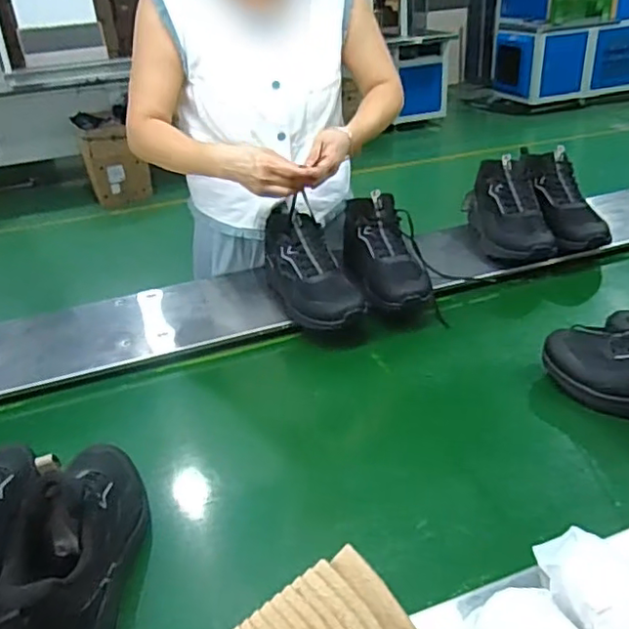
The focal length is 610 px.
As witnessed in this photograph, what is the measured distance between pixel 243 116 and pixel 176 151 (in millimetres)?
146

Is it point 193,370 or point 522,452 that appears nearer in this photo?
point 522,452

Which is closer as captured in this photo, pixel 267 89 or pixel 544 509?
pixel 544 509

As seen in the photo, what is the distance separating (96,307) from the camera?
1141 mm

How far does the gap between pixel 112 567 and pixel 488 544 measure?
15.22 inches

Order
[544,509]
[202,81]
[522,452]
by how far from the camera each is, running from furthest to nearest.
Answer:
[202,81]
[522,452]
[544,509]

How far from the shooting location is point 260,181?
3.130 feet

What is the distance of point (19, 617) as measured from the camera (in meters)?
0.497

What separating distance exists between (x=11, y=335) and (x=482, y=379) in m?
0.820

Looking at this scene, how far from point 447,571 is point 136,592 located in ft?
1.064

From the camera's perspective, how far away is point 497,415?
0.829m

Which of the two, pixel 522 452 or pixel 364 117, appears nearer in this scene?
pixel 522 452

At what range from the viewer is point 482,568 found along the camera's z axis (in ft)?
2.056

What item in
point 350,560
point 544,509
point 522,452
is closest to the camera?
point 350,560

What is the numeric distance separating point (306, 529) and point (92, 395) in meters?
0.419

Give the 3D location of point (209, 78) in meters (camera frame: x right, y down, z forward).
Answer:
(-0.181, -0.407, 1.060)

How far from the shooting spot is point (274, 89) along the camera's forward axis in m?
1.053

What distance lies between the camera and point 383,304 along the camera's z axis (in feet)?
3.436

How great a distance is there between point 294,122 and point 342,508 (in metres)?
0.672

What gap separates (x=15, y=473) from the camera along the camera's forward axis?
0.690m

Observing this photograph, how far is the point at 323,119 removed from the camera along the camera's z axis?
1118 millimetres

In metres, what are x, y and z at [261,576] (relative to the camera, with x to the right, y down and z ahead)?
(-0.056, 0.275, 0.645)

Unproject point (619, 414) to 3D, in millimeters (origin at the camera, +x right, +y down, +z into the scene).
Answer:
(412, 135, 828)
